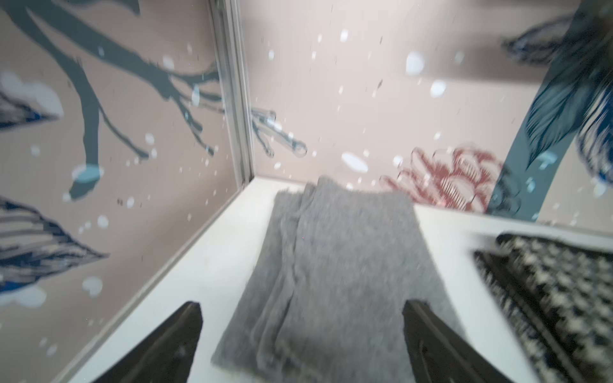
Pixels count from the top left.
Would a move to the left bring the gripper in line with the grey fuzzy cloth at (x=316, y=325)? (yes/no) no
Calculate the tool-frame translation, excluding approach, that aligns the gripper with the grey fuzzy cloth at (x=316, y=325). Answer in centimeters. 1.2 centimeters to the right, 10.5 centimeters down
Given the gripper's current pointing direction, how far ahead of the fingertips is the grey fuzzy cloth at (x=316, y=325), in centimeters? around 5.9 centimeters
